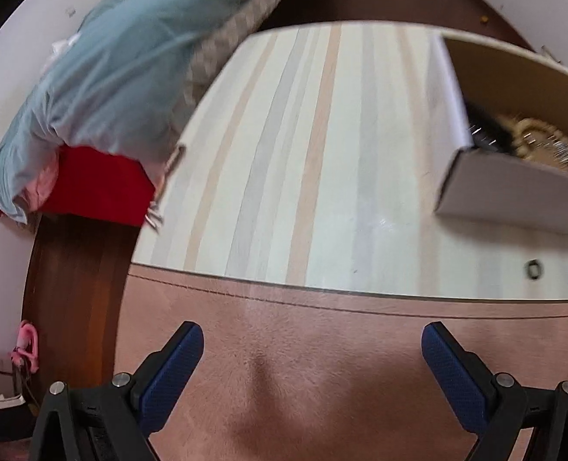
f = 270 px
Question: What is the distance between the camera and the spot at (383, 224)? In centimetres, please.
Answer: 16.3 centimetres.

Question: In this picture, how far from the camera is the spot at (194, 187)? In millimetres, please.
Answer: 225 millimetres.

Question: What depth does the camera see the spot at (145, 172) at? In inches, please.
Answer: 14.6 inches.

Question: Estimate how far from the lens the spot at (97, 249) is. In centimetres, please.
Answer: 90.3 centimetres.

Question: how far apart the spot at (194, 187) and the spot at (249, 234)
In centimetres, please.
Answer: 7.8 centimetres.

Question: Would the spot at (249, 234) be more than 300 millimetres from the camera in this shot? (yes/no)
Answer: No.

